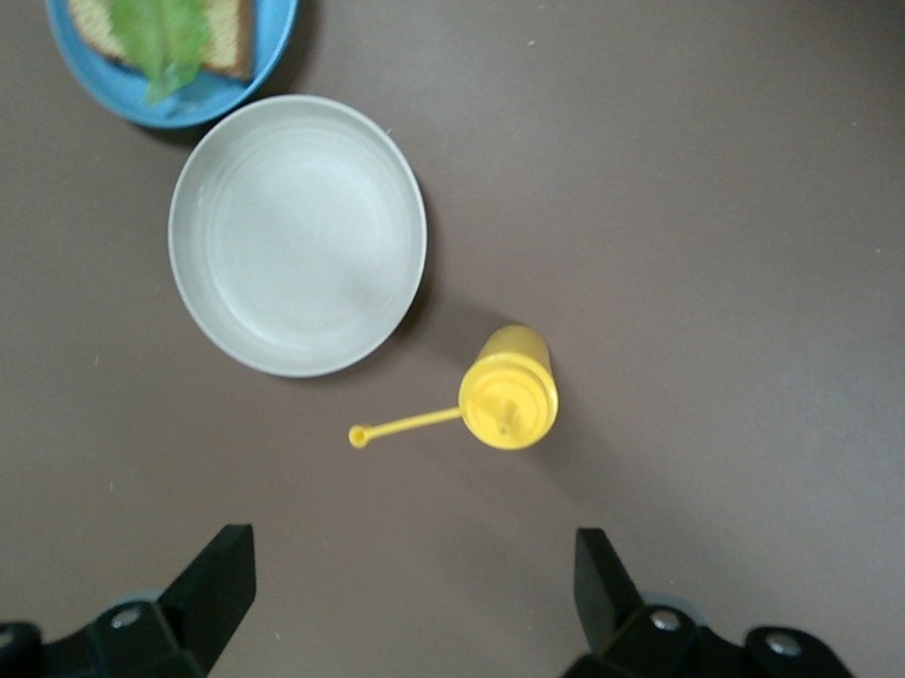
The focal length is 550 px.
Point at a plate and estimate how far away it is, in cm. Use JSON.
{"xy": [300, 225], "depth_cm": 40.9}
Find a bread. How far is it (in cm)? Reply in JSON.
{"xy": [228, 60], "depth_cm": 39.0}
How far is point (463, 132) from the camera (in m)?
0.387
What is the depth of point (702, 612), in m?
0.395
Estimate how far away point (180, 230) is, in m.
0.410
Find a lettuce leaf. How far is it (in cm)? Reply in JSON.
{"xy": [161, 34], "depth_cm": 38.1}
